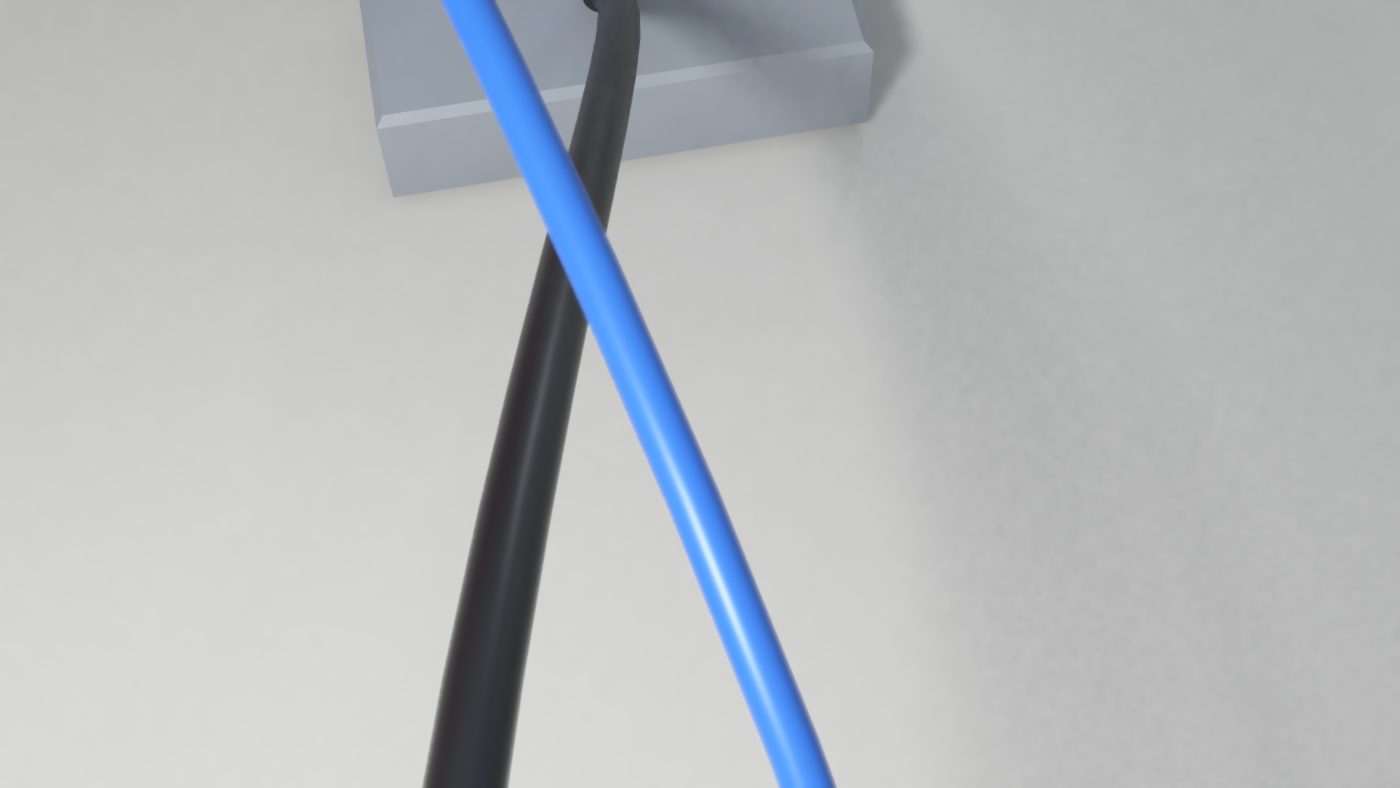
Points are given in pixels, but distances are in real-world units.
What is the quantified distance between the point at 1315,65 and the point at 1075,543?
0.150 metres

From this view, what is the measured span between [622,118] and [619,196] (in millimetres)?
142

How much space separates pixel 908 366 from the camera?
0.438 meters

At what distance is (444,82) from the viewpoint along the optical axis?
1.457 ft

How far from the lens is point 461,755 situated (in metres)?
0.197

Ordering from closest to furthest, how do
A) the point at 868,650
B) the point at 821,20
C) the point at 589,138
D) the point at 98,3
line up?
the point at 589,138 < the point at 868,650 < the point at 821,20 < the point at 98,3

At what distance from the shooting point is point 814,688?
15.70 inches

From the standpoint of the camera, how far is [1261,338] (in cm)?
44.1

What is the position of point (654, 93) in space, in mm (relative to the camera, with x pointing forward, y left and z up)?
(448, 10, 69)

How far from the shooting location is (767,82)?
17.79 inches

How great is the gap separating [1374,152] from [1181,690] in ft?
0.497

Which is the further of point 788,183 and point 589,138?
point 788,183

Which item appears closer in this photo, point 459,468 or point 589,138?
point 589,138

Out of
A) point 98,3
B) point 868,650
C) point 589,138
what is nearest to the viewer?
point 589,138

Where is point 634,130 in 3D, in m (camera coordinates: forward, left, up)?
(0.458, 0.015, 0.062)

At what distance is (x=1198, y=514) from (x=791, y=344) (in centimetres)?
9.7

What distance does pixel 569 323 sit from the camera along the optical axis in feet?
0.844

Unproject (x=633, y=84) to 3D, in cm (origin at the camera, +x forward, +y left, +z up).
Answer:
(34.5, 1.2, 5.5)

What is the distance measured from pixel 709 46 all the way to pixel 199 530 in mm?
158

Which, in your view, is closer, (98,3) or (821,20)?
(821,20)

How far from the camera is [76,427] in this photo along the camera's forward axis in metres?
0.433

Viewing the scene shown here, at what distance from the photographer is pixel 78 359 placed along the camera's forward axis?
1.451 ft

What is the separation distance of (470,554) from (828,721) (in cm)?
18.8
